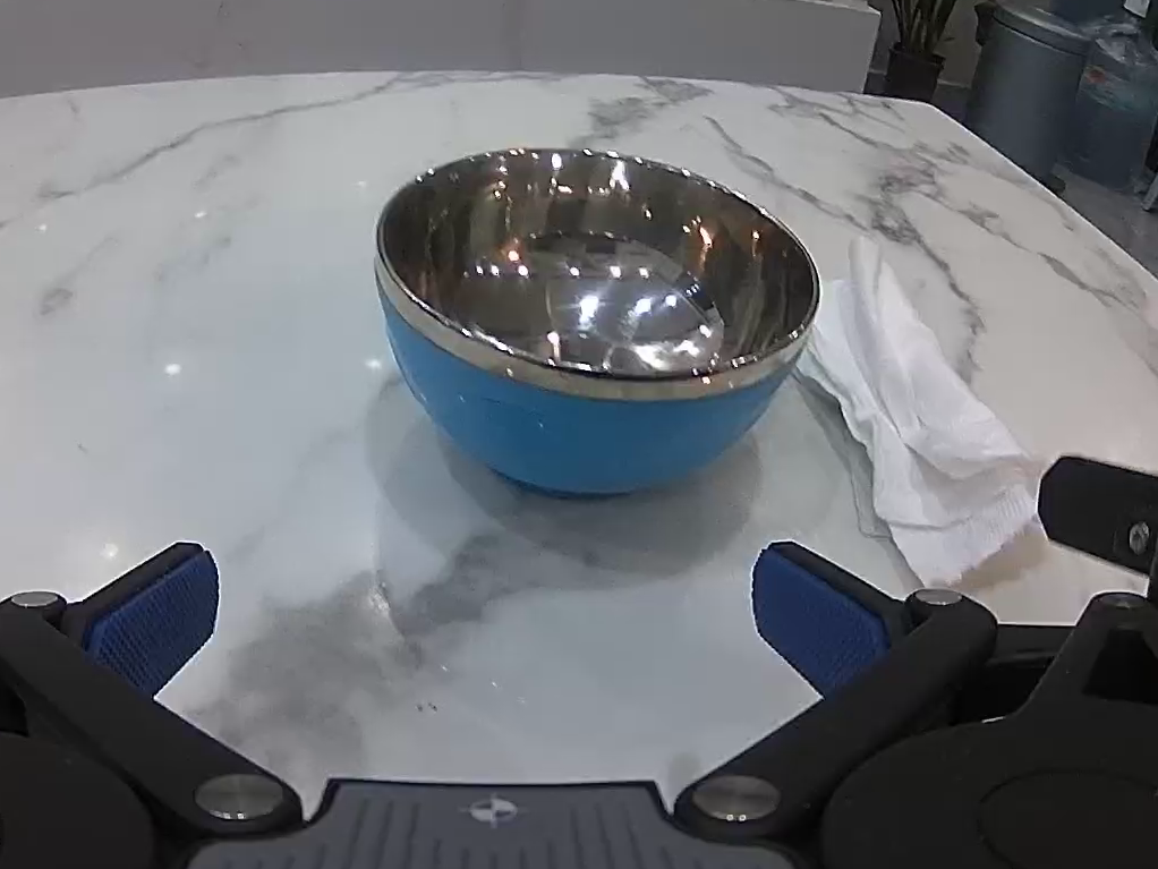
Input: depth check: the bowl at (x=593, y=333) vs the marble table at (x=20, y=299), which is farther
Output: The marble table
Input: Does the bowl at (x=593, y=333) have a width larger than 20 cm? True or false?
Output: False
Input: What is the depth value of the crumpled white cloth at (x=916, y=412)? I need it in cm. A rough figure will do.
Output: 28 cm
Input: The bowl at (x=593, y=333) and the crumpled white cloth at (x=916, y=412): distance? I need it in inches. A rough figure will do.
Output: 5 in
